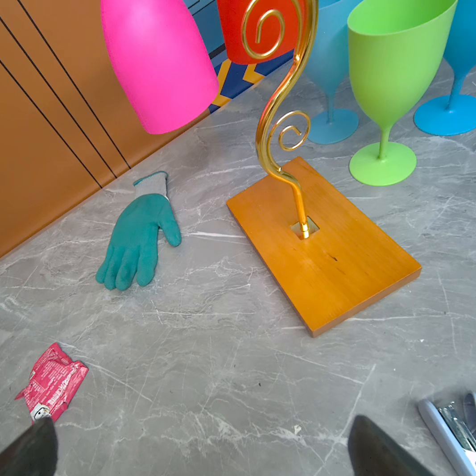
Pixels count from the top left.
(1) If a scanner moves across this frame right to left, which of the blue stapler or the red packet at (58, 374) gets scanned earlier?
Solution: the blue stapler
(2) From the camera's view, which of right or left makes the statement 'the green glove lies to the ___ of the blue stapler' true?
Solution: left
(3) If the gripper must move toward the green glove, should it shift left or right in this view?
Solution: left
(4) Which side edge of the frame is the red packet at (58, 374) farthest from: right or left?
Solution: right
